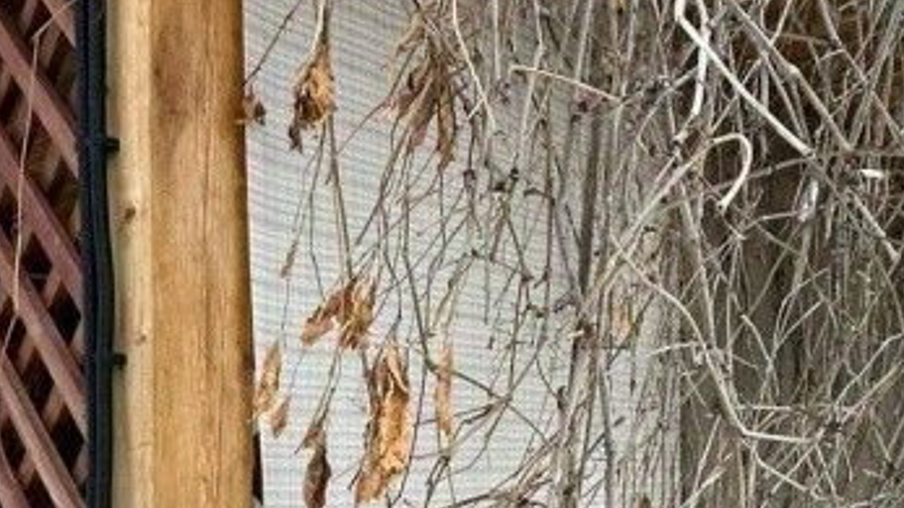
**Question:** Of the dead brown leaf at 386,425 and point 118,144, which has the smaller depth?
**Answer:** The dead brown leaf at 386,425

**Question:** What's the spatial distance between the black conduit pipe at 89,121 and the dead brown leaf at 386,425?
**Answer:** 0.67 metres

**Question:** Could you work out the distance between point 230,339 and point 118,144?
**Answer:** 0.27 metres

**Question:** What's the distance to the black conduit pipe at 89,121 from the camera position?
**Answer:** 1.60 metres

